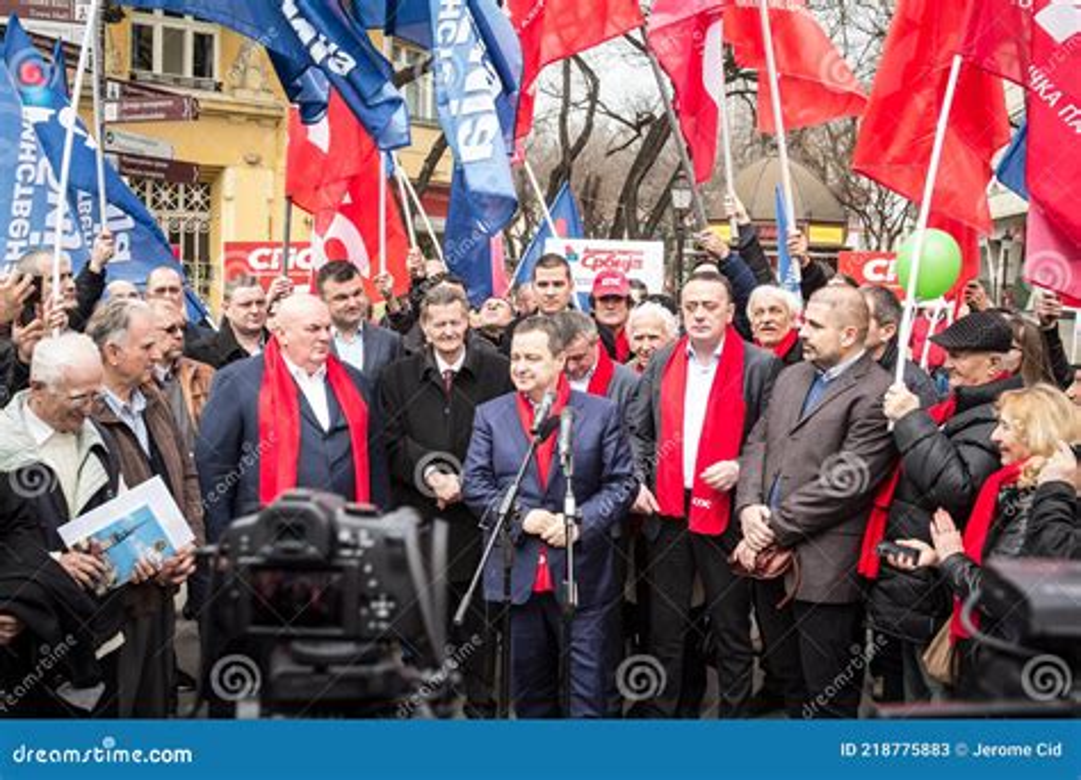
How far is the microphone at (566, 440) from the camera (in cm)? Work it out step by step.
Edges: (566, 408), (565, 474)
Actual size across the line of sight: about 24.1 cm
Size in pixels = sqrt((566 - 565)^2 + (474 - 408)^2) = 66 px
Focal length: about 1520 px
Distance from the camera = focal length * actual size / size in pixels = 1520 * 24.1 / 66 = 555.0 cm
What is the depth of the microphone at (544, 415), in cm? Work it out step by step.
Edges: (550, 390), (541, 439)
Actual size across the line of sight: about 17.8 cm
Size in pixels = sqrt((550 - 541)^2 + (439 - 390)^2) = 50 px
Distance from the camera = focal length * actual size / size in pixels = 1520 * 17.8 / 50 = 541.1 cm
